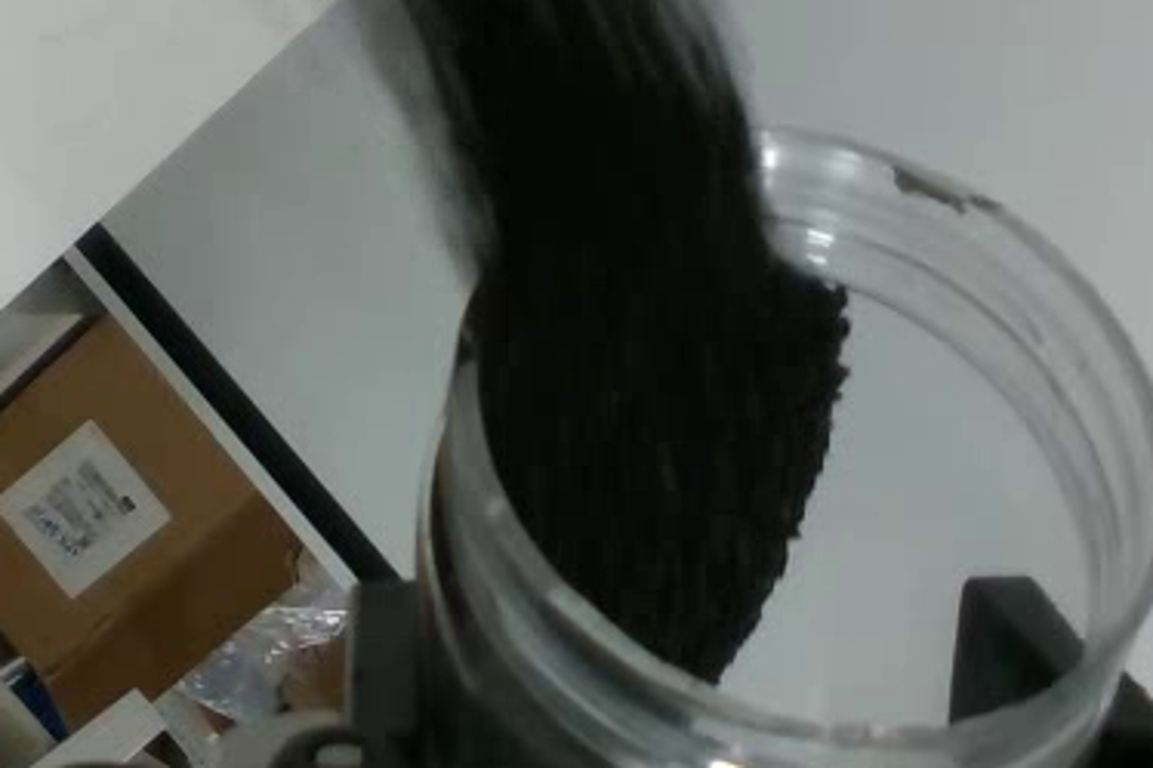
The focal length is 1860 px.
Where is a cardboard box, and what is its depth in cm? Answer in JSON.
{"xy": [97, 519], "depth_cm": 137.9}
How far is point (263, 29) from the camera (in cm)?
76.2
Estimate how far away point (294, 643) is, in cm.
145.4
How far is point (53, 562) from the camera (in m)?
1.391
